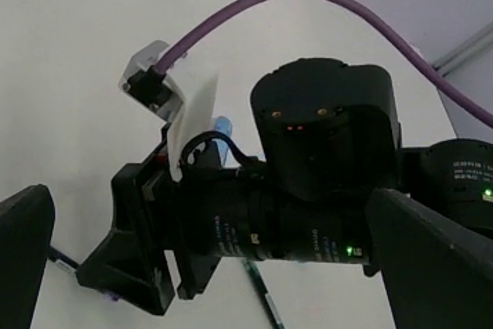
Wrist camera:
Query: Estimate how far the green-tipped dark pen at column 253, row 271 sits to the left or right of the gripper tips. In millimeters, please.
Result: Right 30 millimeters.
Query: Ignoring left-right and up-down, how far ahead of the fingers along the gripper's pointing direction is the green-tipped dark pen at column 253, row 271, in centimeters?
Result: Approximately 16 centimeters.
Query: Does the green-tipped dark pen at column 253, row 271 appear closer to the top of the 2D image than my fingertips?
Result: No.
